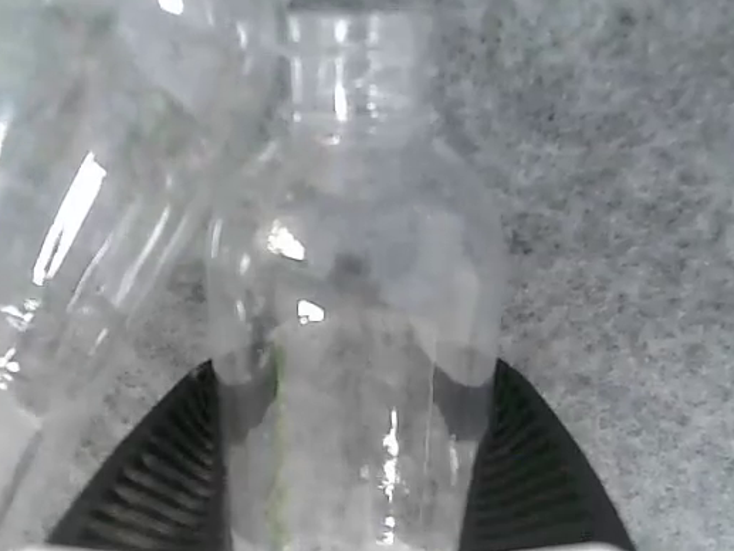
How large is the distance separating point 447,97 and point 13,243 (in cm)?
7.3

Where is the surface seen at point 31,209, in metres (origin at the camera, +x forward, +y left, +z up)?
(0.102, 0.052, 0.010)

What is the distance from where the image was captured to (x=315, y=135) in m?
0.097

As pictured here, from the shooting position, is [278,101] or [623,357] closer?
[278,101]

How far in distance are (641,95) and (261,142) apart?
6.1 centimetres

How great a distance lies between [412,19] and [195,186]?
42mm

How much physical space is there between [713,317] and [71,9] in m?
0.122

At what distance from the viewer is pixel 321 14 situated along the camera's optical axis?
9.6 cm

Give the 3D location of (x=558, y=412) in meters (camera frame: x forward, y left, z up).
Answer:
(0.126, -0.038, -0.027)

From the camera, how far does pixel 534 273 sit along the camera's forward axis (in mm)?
113

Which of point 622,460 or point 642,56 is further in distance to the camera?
point 622,460

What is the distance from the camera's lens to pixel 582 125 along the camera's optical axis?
0.103 metres

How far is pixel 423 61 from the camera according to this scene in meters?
0.098

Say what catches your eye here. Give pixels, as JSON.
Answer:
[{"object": "clear plastic bottle", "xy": [349, 202]}]

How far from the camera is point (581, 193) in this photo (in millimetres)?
108

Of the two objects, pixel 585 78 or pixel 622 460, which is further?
pixel 622 460

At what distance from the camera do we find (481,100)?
101mm

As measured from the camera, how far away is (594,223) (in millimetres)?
110
